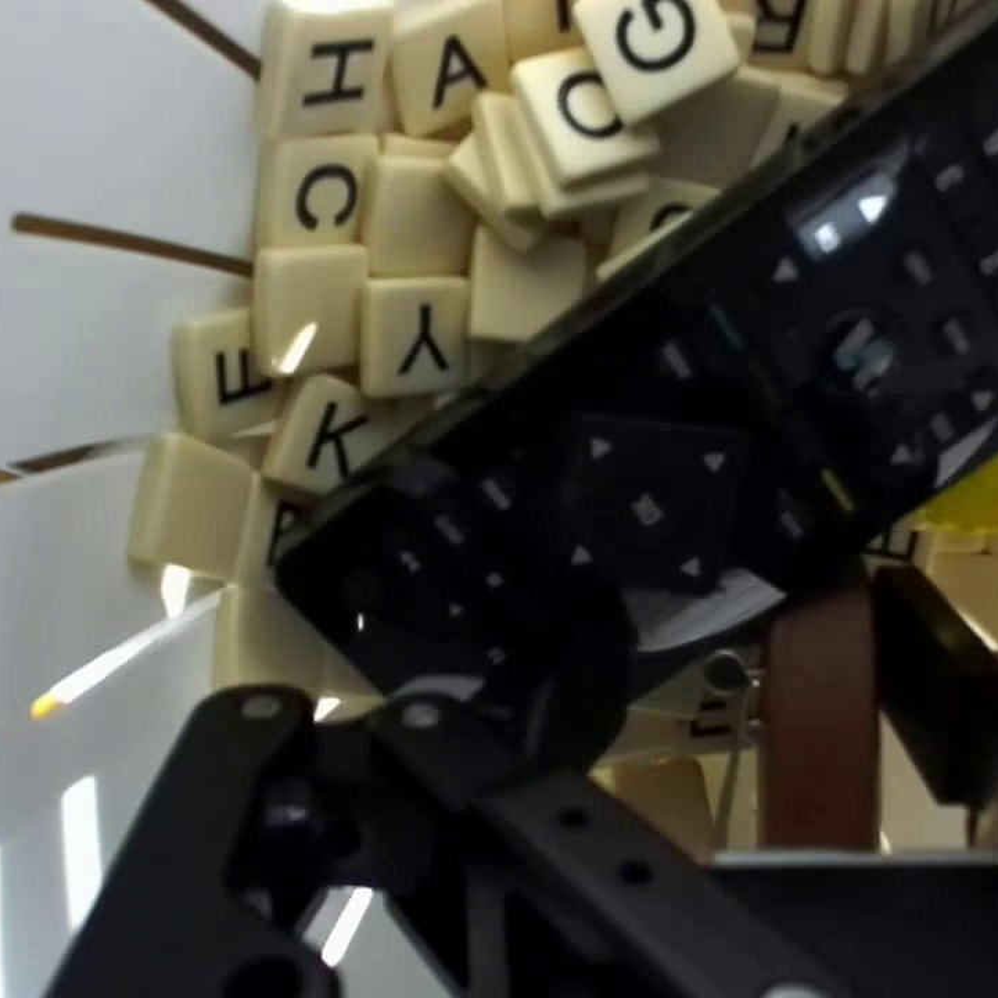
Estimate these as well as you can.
Operator: Before I do anything, I need to know how wide one of the letter tiles is. [mm] Reply in plain English.
Robot: The real width of one of the letter tiles is roughly 17 millimetres.
Operator: Tell me the distance between the camera and the black remote. [mm] Reply in plain English.
Robot: From the look of it, the black remote is 140 millimetres from the camera.
Operator: Report the depth value at the brown block. [mm] Reply in plain English.
Robot: The camera sees the brown block at a depth of 148 millimetres.
